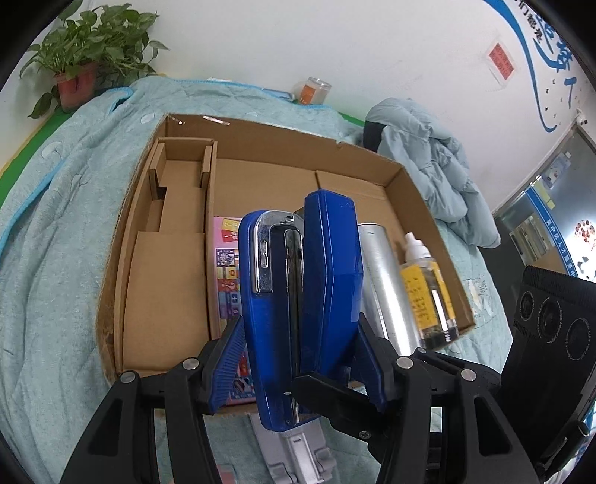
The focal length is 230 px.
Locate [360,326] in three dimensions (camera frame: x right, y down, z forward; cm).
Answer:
(3.0, 3.4, 10.6)

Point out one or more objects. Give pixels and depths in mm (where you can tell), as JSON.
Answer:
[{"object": "bundled jacket", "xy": [440, 164], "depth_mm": 454}, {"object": "yellow-labelled bottle", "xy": [428, 290], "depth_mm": 239}, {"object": "cardboard box", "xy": [421, 209], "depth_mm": 372}, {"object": "potted plant", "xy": [86, 48]}, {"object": "blue stapler", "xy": [328, 268], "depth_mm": 98}]

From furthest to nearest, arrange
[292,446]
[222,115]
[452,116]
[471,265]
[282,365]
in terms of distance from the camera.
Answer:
[452,116], [471,265], [222,115], [292,446], [282,365]

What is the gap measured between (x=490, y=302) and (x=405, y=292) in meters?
0.472

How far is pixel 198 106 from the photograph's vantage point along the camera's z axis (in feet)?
1.402

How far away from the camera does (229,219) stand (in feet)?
0.772

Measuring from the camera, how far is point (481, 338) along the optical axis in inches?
14.24

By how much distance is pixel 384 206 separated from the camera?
41.9 cm

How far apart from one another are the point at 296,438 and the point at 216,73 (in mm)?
887

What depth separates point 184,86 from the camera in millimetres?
435

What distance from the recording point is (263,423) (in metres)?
0.104

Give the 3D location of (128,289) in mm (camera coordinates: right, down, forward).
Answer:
(-137, 25, 146)

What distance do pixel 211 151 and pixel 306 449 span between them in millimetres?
343

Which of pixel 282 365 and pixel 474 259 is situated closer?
pixel 282 365

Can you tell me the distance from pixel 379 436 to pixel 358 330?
0.174 feet

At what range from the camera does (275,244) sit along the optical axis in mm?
126

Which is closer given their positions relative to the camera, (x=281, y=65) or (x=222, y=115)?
(x=222, y=115)

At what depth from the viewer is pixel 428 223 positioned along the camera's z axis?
0.358 m
